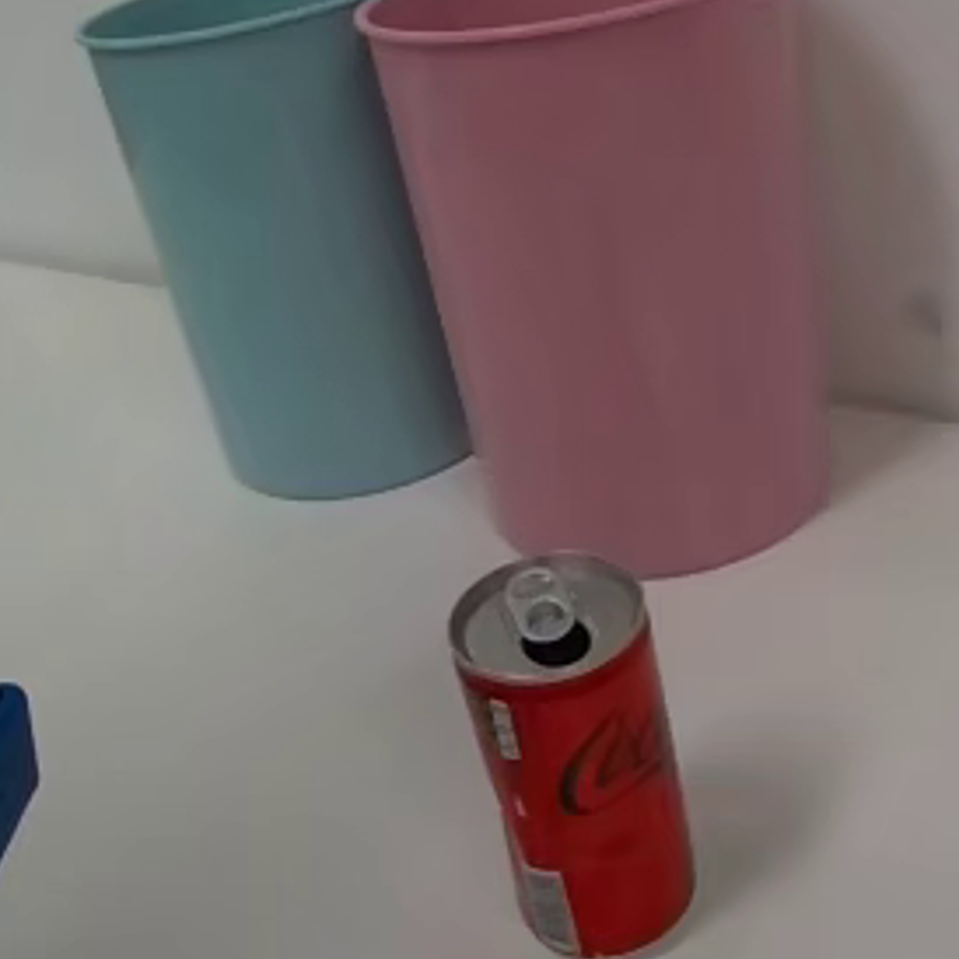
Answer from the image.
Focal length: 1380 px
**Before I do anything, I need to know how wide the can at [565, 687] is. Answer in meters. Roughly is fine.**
Around 0.05 meters.

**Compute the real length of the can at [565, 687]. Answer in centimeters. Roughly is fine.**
Around 11 centimeters.

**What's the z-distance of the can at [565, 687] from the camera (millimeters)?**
Around 339 millimeters.

